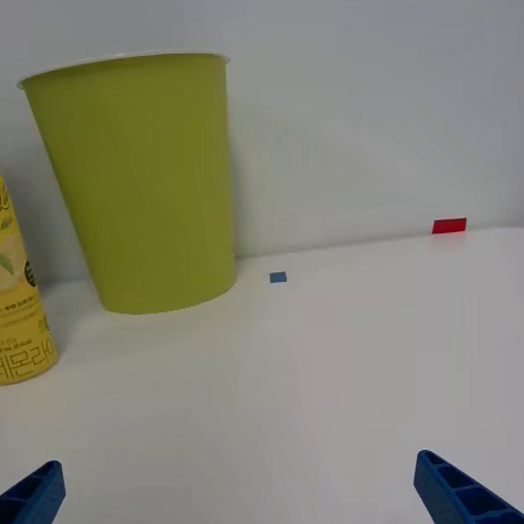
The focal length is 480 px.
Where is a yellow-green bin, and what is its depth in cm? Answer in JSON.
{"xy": [144, 169], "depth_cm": 42.7}
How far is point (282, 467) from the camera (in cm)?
24.8
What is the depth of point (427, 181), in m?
0.612
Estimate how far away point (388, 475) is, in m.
0.232
